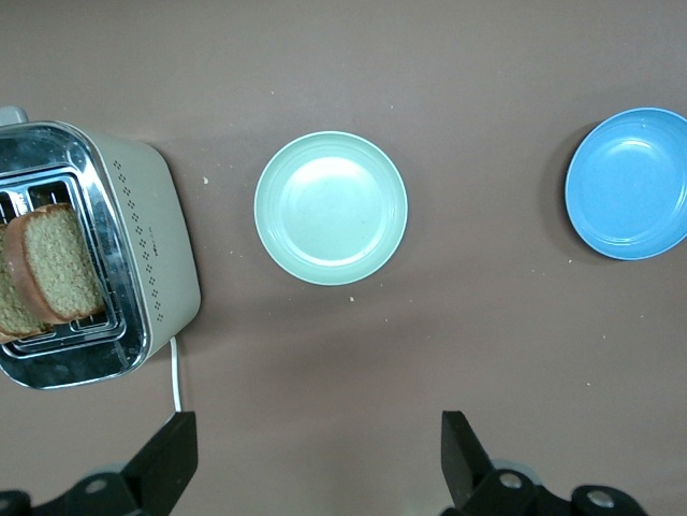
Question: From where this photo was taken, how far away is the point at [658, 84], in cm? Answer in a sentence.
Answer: In camera coordinates, the point at [658, 84] has a depth of 54.5 cm.

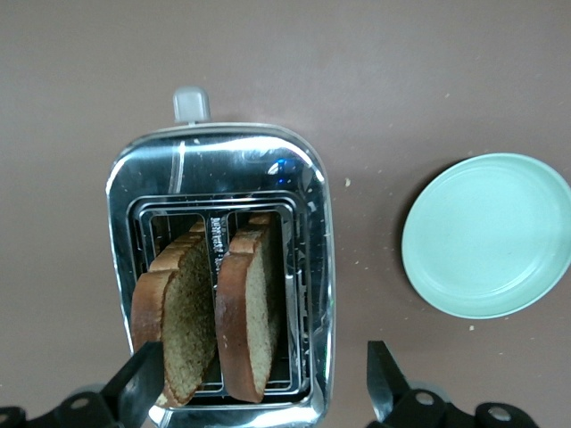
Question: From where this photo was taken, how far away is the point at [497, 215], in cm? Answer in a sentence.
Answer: In camera coordinates, the point at [497, 215] has a depth of 40.5 cm.

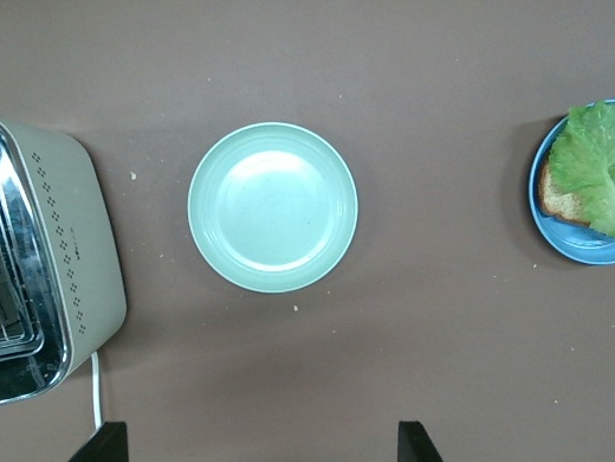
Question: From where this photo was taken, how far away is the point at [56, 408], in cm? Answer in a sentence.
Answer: In camera coordinates, the point at [56, 408] has a depth of 56.0 cm.

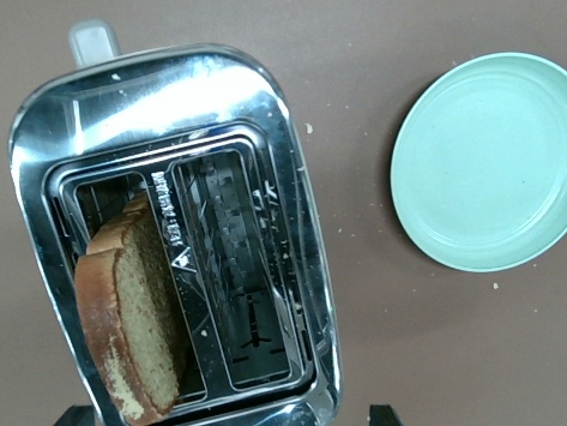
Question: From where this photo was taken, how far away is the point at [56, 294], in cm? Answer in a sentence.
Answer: In camera coordinates, the point at [56, 294] has a depth of 24.7 cm.

